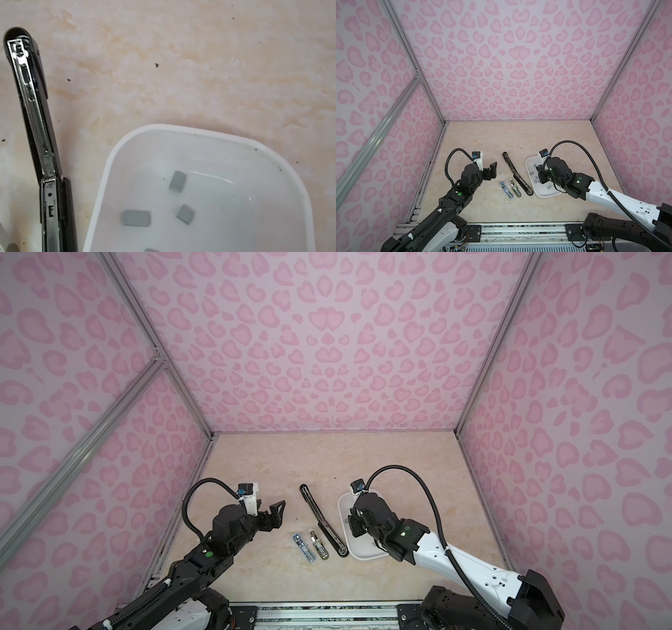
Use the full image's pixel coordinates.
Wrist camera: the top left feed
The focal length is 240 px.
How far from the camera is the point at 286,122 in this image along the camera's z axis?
0.320m

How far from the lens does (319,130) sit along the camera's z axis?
0.319 m

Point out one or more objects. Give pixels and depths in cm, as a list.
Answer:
- white tray (232, 231): 25.2 cm
- long black stapler (47, 220): 21.3 cm

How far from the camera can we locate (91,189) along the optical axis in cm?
25.5

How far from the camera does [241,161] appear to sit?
252 mm

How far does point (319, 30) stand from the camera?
0.393m

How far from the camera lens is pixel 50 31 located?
353mm

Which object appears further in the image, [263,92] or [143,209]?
[263,92]

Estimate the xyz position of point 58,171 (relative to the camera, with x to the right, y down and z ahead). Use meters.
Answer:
(-0.115, 0.044, 0.232)

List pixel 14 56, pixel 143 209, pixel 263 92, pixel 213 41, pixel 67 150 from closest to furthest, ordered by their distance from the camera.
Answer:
1. pixel 14 56
2. pixel 143 209
3. pixel 67 150
4. pixel 263 92
5. pixel 213 41

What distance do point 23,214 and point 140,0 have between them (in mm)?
344

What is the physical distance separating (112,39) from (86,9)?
79mm

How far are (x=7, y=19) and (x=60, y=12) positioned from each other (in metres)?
0.089

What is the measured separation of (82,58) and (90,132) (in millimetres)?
114

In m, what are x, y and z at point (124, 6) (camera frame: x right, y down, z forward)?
(-0.072, -0.179, 0.388)

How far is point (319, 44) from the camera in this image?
38.1 cm

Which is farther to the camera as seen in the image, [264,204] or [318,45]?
[318,45]

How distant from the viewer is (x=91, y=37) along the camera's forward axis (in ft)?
1.163
